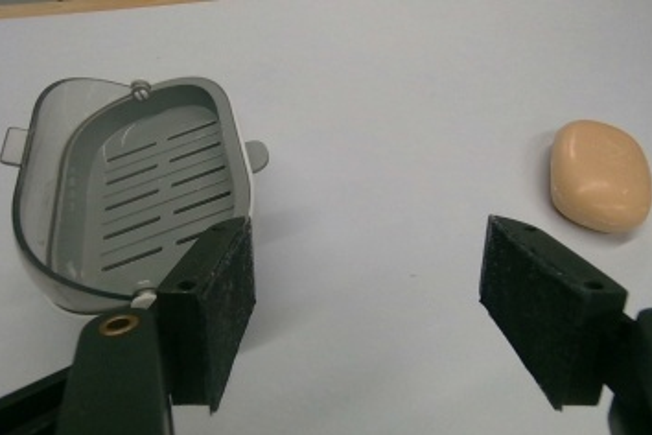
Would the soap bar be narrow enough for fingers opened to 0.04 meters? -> No.
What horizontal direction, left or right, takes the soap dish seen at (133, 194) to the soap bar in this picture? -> right
